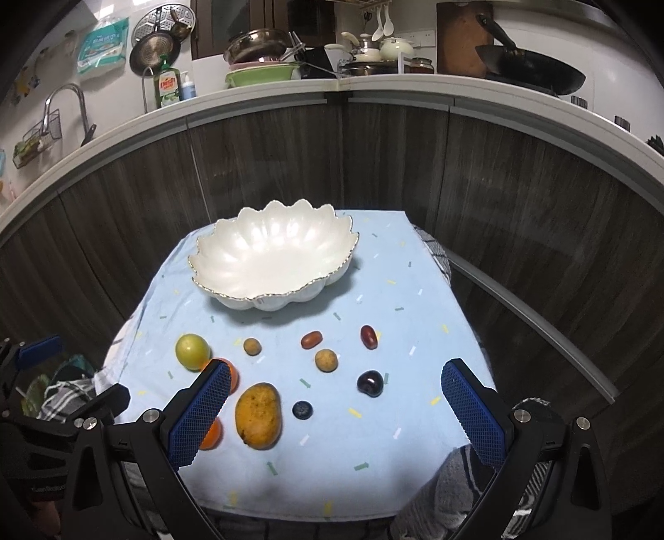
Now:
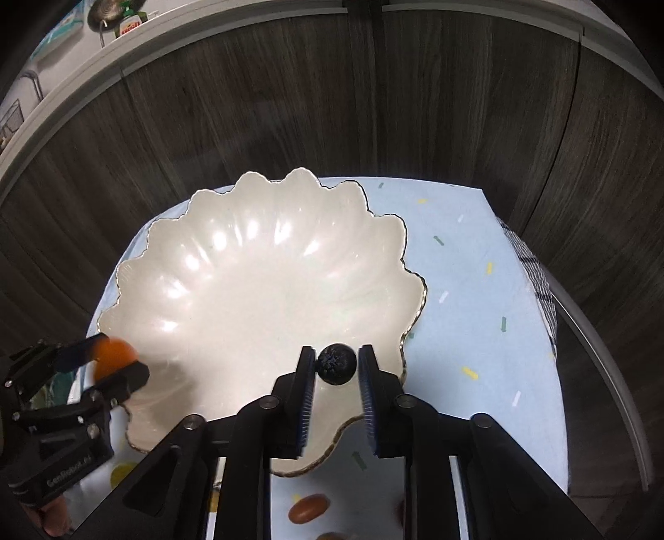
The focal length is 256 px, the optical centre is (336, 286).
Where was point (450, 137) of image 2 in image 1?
[387, 183]
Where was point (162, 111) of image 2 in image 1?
[210, 159]
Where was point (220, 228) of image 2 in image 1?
[256, 228]
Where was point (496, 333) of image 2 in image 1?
[405, 267]
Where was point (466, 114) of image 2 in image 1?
[394, 168]
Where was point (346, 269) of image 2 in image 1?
[325, 244]
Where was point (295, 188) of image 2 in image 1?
[299, 209]
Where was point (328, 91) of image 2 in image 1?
[312, 157]
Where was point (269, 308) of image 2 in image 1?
[287, 263]
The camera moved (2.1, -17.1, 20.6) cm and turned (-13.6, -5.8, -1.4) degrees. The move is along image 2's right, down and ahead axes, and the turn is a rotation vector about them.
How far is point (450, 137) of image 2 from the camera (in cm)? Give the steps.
In image 1: (387, 183)
Lens distortion: too large to triangulate
Depth ≈ 33.1 cm
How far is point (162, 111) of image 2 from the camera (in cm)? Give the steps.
In image 1: (210, 159)
Lens distortion: too large to triangulate
Depth ≈ 26.9 cm
